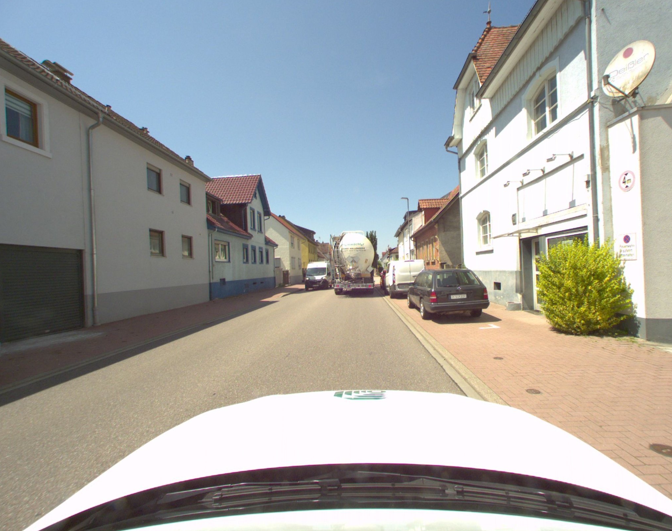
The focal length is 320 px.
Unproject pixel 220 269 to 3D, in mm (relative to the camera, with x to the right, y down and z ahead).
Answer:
(-7073, 253, 20288)

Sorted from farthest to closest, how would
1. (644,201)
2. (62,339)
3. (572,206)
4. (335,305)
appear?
1. (335,305)
2. (62,339)
3. (572,206)
4. (644,201)

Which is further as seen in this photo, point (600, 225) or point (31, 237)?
point (31, 237)

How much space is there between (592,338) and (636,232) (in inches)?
83.7

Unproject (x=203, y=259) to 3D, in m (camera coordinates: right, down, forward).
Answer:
(-7.26, -0.29, 18.25)

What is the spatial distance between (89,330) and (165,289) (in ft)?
16.3

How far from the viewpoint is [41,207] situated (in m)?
9.25

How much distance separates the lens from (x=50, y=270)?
31.3ft

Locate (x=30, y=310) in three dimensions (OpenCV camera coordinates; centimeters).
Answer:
(-799, 117, 894)

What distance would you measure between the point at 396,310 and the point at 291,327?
183 inches

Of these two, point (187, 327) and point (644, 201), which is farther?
point (187, 327)

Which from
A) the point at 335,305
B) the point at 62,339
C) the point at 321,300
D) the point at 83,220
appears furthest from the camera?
the point at 321,300

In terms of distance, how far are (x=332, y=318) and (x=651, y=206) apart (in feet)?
26.3

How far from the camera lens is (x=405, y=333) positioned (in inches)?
299

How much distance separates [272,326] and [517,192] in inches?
340

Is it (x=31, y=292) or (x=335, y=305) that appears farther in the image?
(x=335, y=305)

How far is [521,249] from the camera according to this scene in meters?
9.80

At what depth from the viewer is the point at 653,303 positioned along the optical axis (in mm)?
5552

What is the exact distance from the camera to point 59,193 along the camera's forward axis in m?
9.80

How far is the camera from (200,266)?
17911 millimetres

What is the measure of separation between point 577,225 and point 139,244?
14491 millimetres

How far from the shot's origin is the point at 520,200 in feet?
31.8

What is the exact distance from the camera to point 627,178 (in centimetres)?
582
